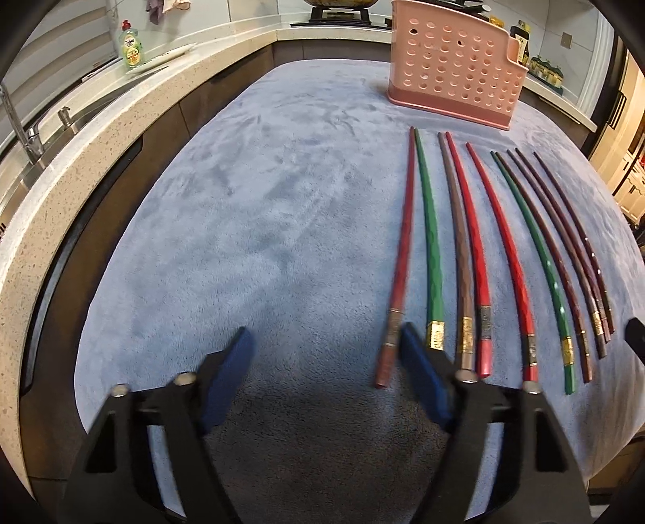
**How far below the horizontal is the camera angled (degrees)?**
59

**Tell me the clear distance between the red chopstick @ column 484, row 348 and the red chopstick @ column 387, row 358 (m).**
0.03

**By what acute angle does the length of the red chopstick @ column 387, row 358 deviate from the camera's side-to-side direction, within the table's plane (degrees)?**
75

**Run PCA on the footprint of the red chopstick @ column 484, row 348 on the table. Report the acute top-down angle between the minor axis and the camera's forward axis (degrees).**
83

